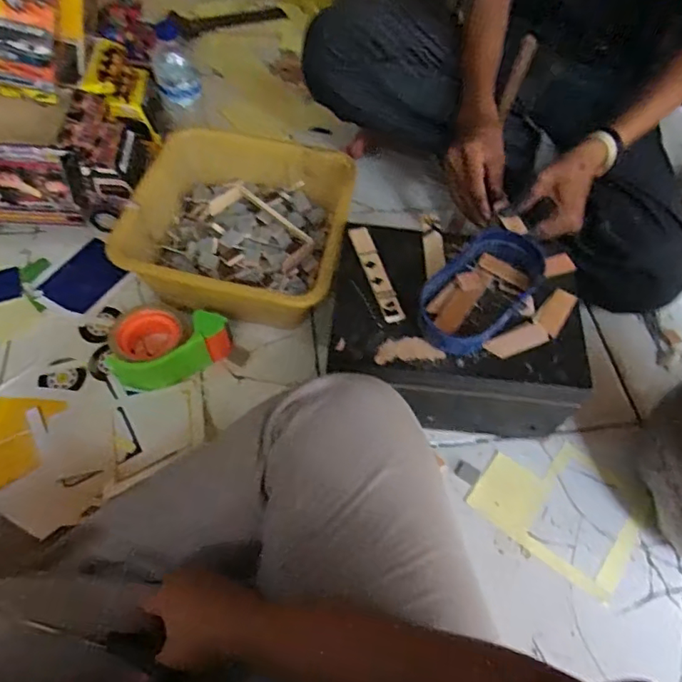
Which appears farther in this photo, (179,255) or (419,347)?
(179,255)

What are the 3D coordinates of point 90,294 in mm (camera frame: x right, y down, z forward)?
(-352, -66, 750)

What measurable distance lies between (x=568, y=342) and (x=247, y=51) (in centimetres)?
91.3

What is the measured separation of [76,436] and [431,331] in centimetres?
43.5

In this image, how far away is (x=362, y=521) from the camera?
1.356 feet

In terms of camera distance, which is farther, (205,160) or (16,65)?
(205,160)

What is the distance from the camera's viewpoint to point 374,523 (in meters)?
0.411

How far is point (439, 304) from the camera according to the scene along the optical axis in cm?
57.9

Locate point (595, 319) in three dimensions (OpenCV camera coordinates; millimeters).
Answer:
(357, -31, 750)

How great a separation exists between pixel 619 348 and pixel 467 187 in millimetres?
306

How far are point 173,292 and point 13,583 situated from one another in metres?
0.367

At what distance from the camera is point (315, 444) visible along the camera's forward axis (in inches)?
17.14

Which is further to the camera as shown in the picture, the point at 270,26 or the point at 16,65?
the point at 270,26

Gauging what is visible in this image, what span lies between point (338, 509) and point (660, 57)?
742mm

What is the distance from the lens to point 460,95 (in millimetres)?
776

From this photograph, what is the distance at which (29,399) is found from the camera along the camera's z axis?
0.652 metres

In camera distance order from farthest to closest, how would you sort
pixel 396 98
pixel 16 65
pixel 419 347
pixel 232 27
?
pixel 232 27, pixel 396 98, pixel 16 65, pixel 419 347

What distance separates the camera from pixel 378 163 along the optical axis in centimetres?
88.5

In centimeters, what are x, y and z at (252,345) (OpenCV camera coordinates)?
(-11.8, 0.6, 71.8)

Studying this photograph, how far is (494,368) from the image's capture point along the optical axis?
1.842ft

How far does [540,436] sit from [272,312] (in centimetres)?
38.0

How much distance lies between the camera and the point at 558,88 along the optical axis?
2.597 ft

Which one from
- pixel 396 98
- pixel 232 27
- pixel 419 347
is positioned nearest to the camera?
pixel 419 347
